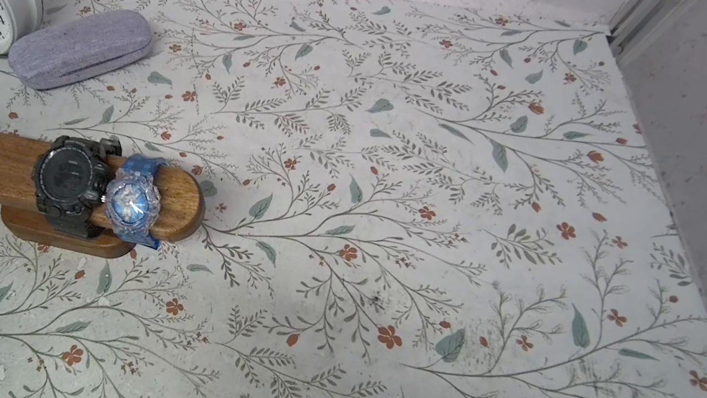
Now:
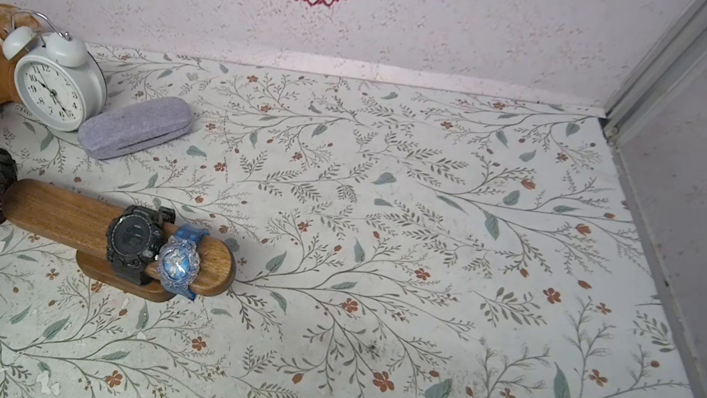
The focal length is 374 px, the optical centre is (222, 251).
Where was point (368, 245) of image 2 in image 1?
[365, 182]
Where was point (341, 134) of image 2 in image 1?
[329, 55]
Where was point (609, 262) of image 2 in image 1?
[623, 192]
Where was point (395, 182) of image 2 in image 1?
[392, 109]
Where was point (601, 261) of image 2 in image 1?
[615, 191]
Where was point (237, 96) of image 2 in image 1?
[205, 11]
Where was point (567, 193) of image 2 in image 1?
[577, 118]
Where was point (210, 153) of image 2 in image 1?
[176, 80]
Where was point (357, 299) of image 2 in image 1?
[356, 245]
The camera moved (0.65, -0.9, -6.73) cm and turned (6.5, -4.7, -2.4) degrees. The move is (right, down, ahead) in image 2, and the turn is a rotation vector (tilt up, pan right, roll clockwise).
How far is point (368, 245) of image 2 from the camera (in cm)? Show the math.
In image 1: (365, 182)
Lens distortion: small
Corrected for the turn = (365, 182) rotated by (-6.5, 4.7, 2.4) degrees = (401, 230)
Shift in x = 401 − 368 = 33 px
Pixels from centre = 401 − 222 = 179 px
Depth = (focal length × move right − pixels from centre × move ahead) ÷ shift = (374 × 0.65 − 179 × (-6.73)) ÷ 33 = (243.1 − (-1204.67)) ÷ 33 = 1447.77 ÷ 33 = 43.9 cm
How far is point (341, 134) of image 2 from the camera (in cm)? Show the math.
In image 1: (329, 55)
Lens distortion: small, but non-square pixels can throw off triangulation
Estimated depth ≈ 53.9 cm
